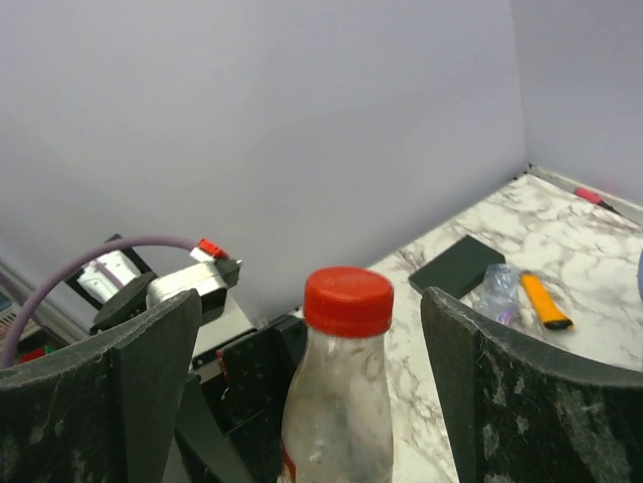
**Question:** Which is more close to camera, pixel (191, 175) or pixel (426, 257)?
a) pixel (191, 175)
b) pixel (426, 257)
**Answer:** a

**Question:** Estimate how far from the lens pixel (441, 252) is.
a) 84 centimeters
b) 126 centimeters
**Answer:** a

**Question:** Is pixel (174, 313) out past 22 centimeters from the camera?
a) Yes
b) No
**Answer:** b

**Question:** I need to know which is nearer the camera, pixel (44, 459) or pixel (415, 162).
a) pixel (44, 459)
b) pixel (415, 162)
**Answer:** a

**Question:** Quick one: depth of pixel (616, 355)?
a) 56 centimeters
b) 37 centimeters
c) 84 centimeters
d) 25 centimeters
**Answer:** a

**Question:** Give me the direct distance from pixel (44, 459) to pixel (174, 313).
a) 6 centimeters
b) 11 centimeters
**Answer:** a

